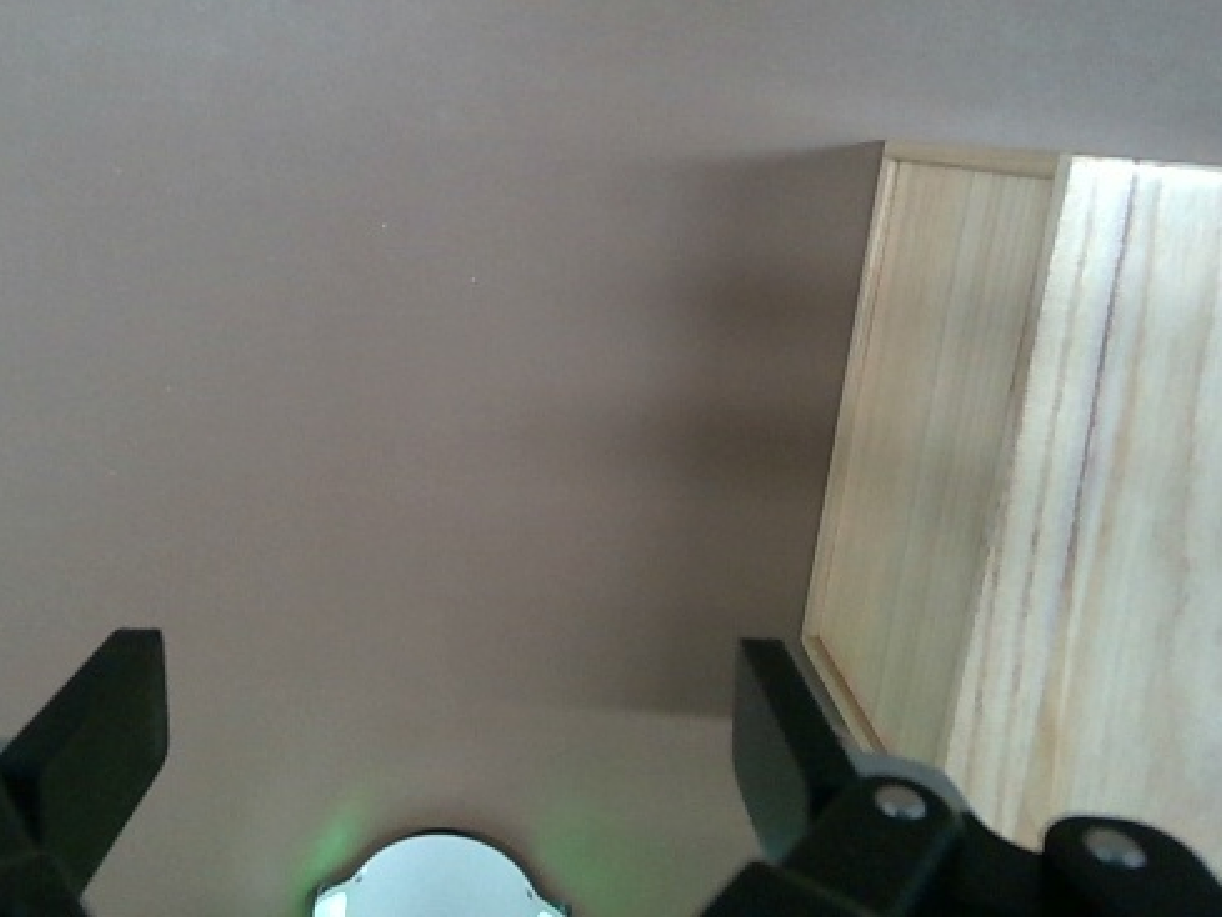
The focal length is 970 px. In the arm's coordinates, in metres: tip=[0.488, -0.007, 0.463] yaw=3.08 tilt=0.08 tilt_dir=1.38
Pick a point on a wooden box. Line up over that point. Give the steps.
Wooden box: pixel (1058, 610)
Where the gripper would land: (504, 300)
Error right in the picture ~ 0.256 m
Error up in the picture ~ -0.120 m
Picture right, in the arm's axes = (cos(yaw), sin(yaw)) = (cos(3.08), sin(3.08)) = (-0.998, 0.062)
Picture up, in the arm's axes = (-sin(yaw), cos(yaw)) = (-0.062, -0.998)
Move = error right * picture right + error up * picture up = 0.256 * (-0.998, 0.062) + (-0.120) * (-0.062, -0.998) = (-0.248, 0.136) m
Goal = tip + move = (0.488, -0.007) + (-0.248, 0.136) = (0.240, 0.129) m
Length of the move = sqrt((-0.248)**2 + 0.136**2) = 0.283 m
Lined up before moving (within 0.02 m)? 0.283 >= 0.02, so no
